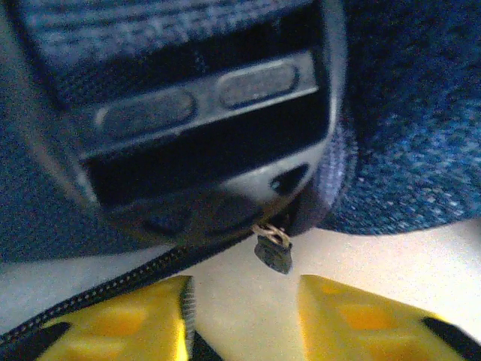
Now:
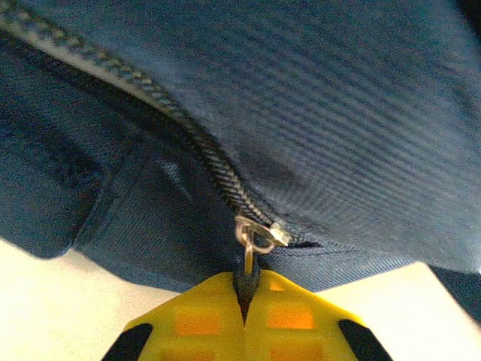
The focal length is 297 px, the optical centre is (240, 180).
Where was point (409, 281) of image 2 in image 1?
out of view
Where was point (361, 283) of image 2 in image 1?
out of view
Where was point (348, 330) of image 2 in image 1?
on the gripper
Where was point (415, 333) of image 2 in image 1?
out of view
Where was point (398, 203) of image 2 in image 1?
out of view
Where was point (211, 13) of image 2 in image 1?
out of view
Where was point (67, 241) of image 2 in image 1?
out of view
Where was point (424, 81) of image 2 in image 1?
out of view
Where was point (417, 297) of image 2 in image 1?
out of view
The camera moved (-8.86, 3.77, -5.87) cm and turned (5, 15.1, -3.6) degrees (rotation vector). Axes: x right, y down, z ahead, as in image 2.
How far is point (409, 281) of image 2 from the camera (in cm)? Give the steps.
Match in image 1: out of view, so can't triangulate
Depth by eye ≈ 14.6 cm
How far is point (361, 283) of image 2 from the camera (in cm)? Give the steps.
Match in image 1: out of view, so can't triangulate
Depth by eye ≈ 13.9 cm
